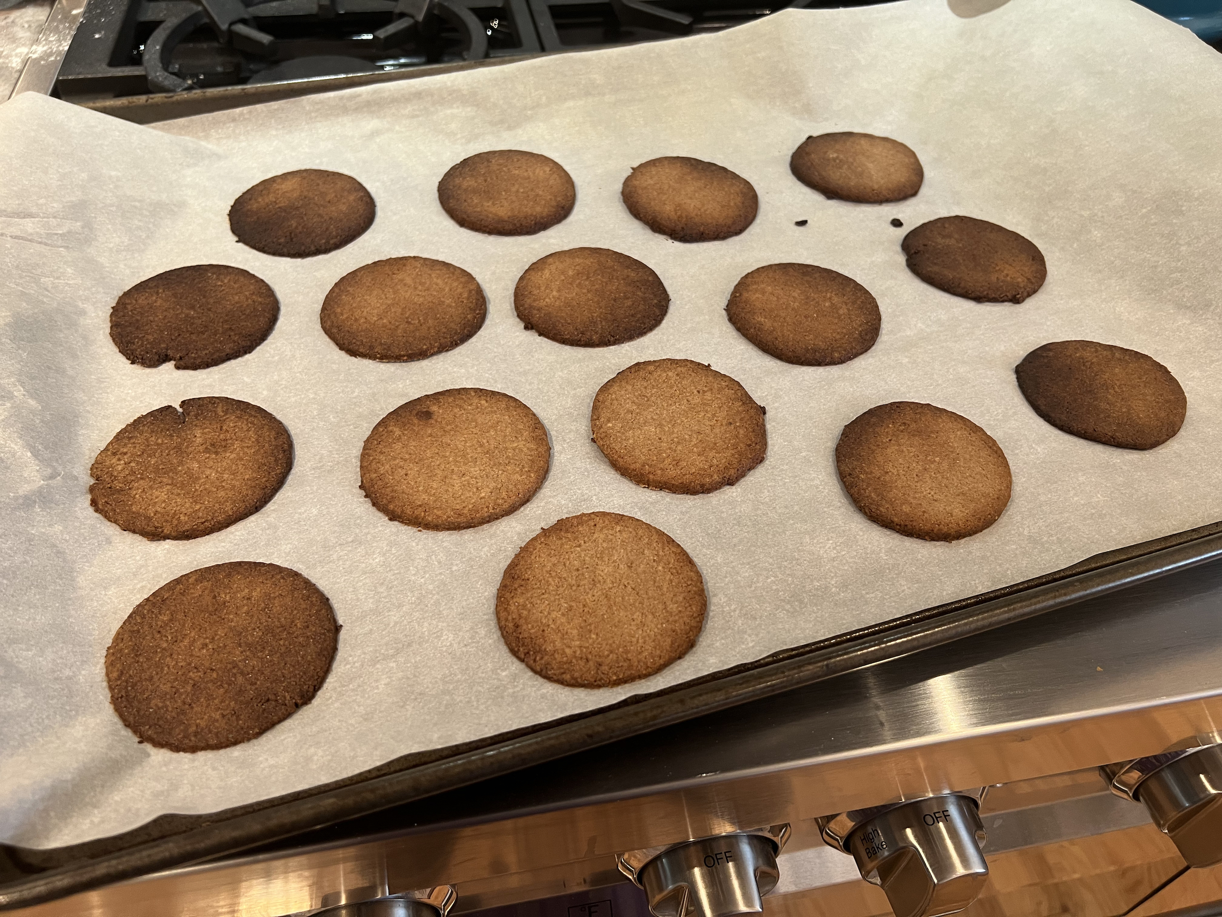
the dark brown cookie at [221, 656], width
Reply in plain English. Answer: A grasp on the dark brown cookie at [221, 656] requires a jaw opening of about 2.7 inches.
